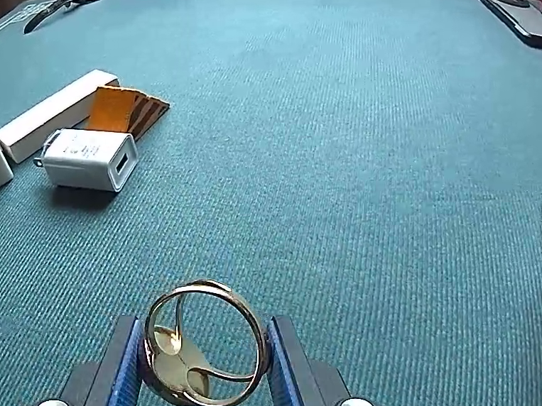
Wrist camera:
Is the black phone farther from the camera than the white charger, or is it the other way around? The black phone
The white charger, length end to end (inches)? Roughly 2.1 inches
What is the direct line distance between the white charger @ (x=100, y=160) and the black phone @ (x=526, y=20) (inches)? Roughly 17.2 inches
